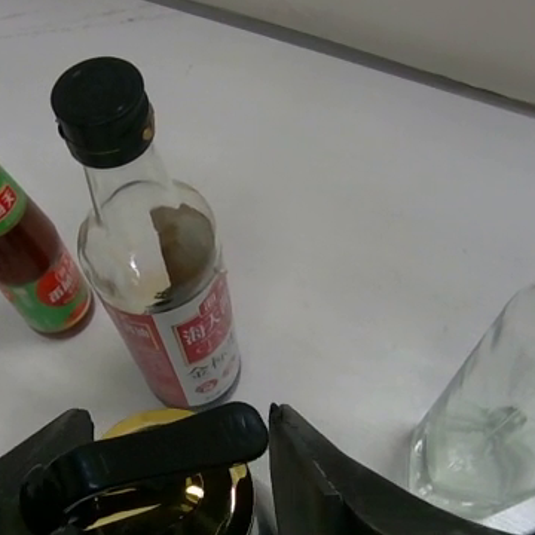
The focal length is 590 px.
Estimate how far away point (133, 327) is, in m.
0.279
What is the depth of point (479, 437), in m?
0.255
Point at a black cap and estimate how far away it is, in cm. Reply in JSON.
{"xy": [100, 100], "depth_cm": 18.6}
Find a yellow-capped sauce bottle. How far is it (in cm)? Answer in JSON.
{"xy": [17, 248], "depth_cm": 33.6}
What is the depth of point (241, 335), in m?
0.419
